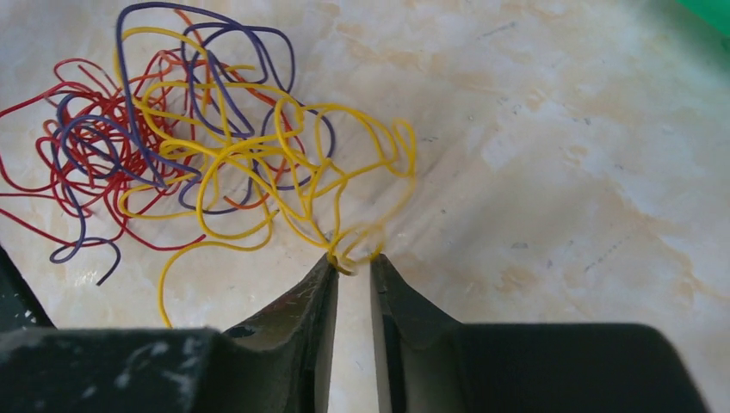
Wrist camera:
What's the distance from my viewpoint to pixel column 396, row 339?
The camera is 6.8 centimetres from pixel column 396, row 339.

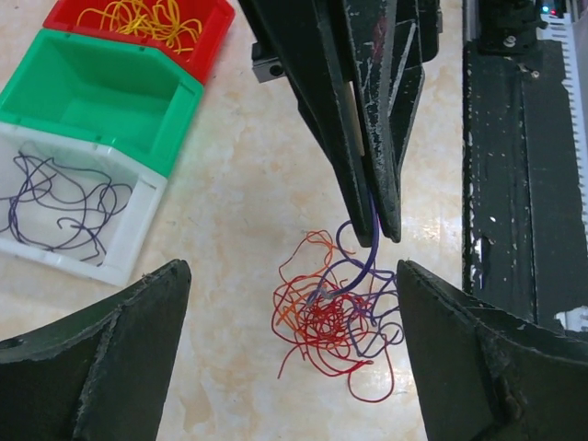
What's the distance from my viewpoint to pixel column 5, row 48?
The camera is 52.9 centimetres from pixel column 5, row 48.

